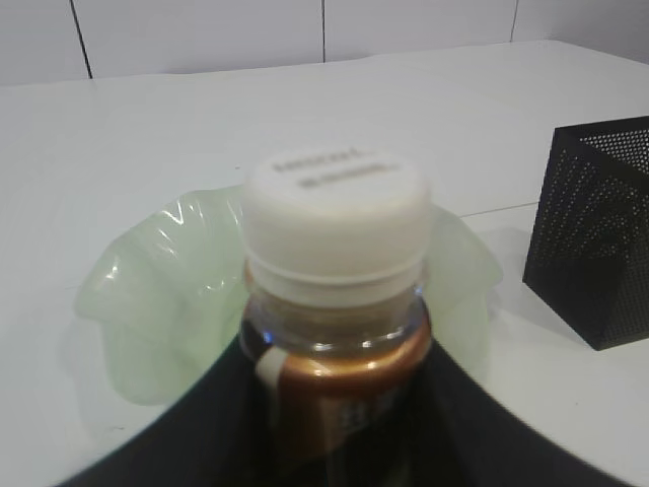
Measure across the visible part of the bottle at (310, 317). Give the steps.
Actual size ≈ 3.4 cm
Endpoints: (242, 317), (427, 317)
Size in the image = 427 - 242 = 185 px
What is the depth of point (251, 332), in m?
0.091
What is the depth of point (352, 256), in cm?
7.6
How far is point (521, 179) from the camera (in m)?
0.485
